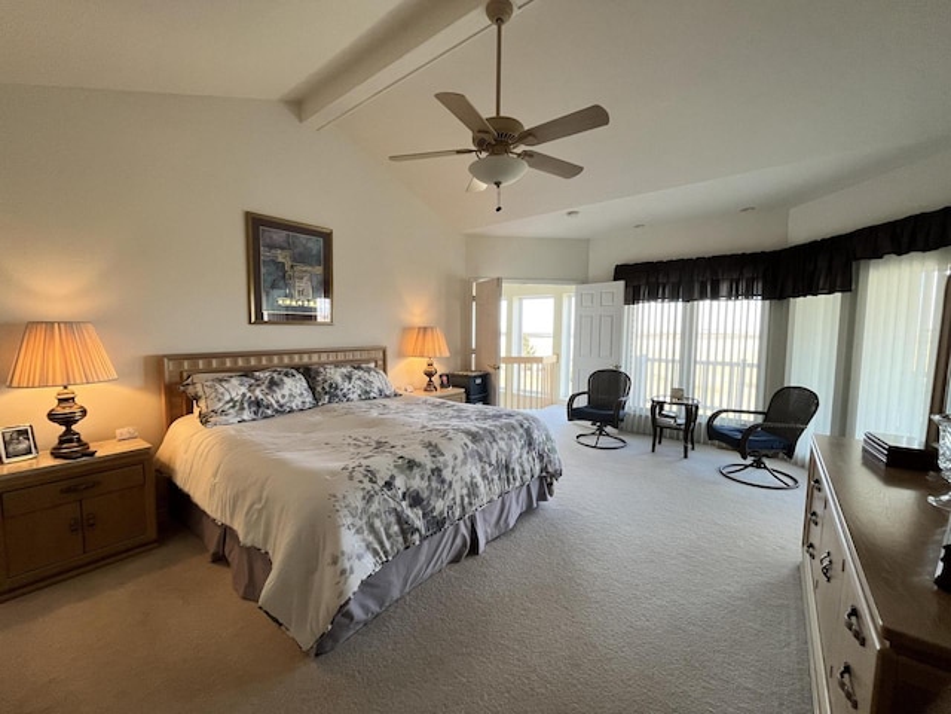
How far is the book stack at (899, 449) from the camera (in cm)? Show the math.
Opposite edges: (863, 447), (937, 457)
Actual size ≈ 30.6 cm
Size in the image = √((937 − 863)² + (457 − 447)²) = 75 px
Focal length ≈ 410 px
Distance = focal length × actual size ÷ size in the image = 410 × 30.6 ÷ 75 = 167.3 cm
